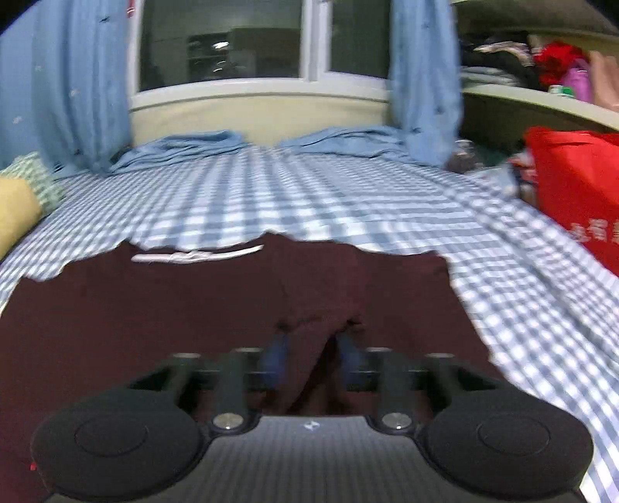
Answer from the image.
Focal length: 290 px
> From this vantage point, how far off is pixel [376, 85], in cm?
112.7 cm.
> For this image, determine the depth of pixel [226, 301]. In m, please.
0.250 m.
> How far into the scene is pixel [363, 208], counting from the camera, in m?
0.499 m.
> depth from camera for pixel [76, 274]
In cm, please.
26.5 cm.
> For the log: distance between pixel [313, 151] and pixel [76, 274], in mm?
914 mm.
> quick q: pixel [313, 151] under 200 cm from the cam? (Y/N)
Y.
